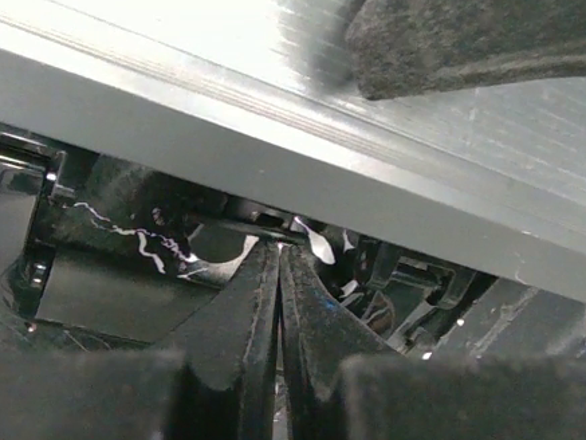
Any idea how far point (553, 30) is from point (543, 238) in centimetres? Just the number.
6.1

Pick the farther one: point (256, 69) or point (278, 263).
point (278, 263)

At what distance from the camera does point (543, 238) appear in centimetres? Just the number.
12.5

